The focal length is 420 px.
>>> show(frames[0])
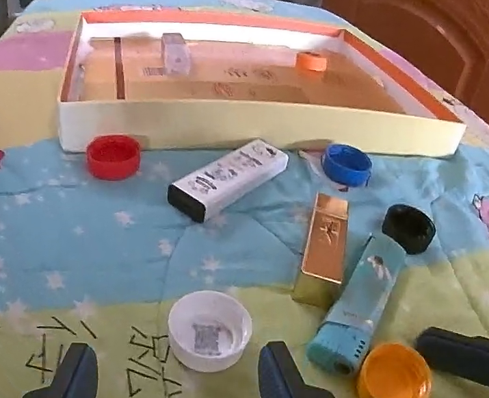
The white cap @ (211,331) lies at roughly 152 mm from the camera.
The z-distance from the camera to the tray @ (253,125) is 255 mm.
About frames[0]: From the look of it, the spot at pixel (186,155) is 247 mm from the camera.
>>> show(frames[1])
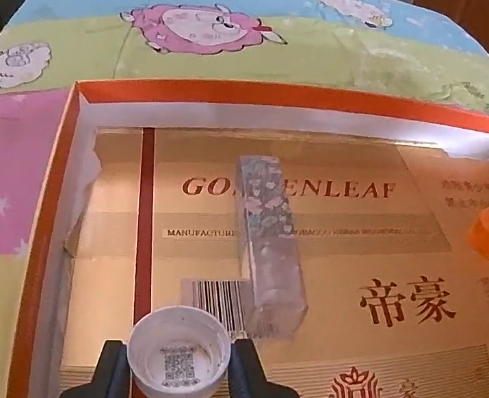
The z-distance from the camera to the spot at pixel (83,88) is 197 mm.
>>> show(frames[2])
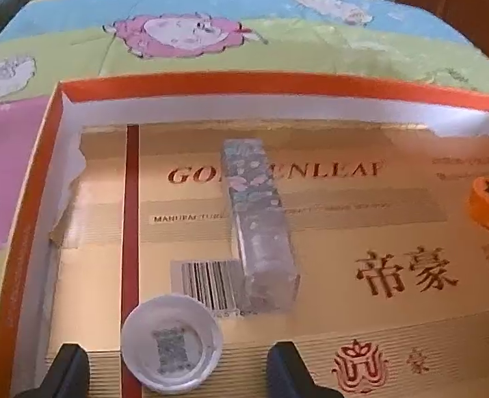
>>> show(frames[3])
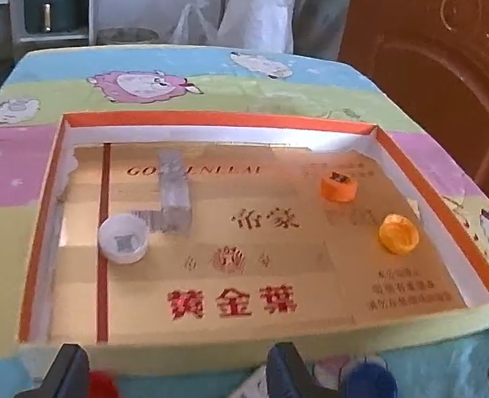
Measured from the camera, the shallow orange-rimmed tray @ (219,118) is 363 mm away.
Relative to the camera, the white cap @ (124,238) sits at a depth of 239 mm.
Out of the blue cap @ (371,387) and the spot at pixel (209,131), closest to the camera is the blue cap @ (371,387).
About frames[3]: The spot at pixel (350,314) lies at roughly 245 mm from the camera.
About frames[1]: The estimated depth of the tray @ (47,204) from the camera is 144 mm.
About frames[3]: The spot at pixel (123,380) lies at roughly 184 mm from the camera.
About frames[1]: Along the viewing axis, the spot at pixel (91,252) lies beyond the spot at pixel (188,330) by 40 mm.
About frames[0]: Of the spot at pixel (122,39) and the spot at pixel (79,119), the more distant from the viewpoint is the spot at pixel (122,39).
